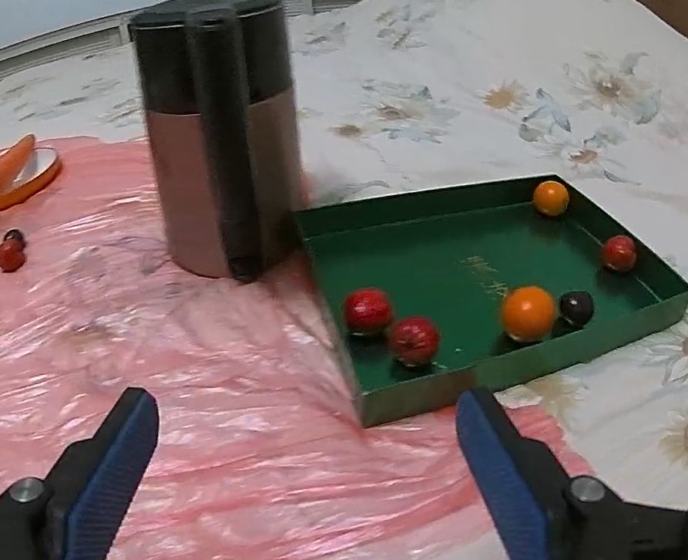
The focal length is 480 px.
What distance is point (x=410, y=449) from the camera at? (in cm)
about 25.4 centimetres

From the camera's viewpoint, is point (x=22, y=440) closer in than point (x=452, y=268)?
yes

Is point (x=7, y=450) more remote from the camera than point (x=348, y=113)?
no

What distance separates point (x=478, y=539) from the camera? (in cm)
about 19.9 centimetres

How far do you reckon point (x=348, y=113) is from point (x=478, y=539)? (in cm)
about 61.9 centimetres

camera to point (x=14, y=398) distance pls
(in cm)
about 27.5 centimetres

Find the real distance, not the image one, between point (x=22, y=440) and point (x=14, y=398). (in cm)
about 4.5 centimetres

